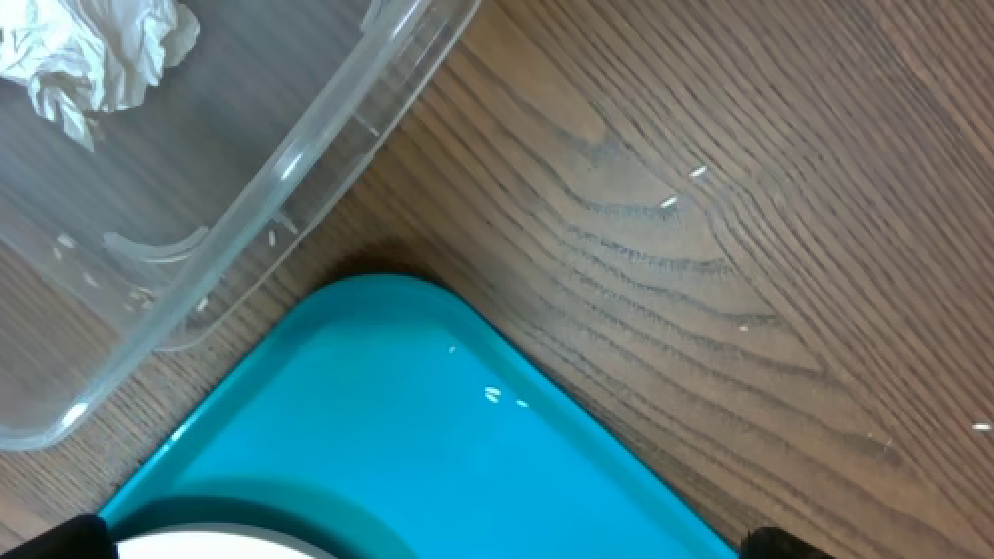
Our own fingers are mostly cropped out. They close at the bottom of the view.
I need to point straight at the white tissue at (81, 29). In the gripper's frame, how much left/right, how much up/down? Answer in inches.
Left: 4.0in / up: 2.6in
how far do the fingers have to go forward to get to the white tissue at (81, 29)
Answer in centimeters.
13.4cm
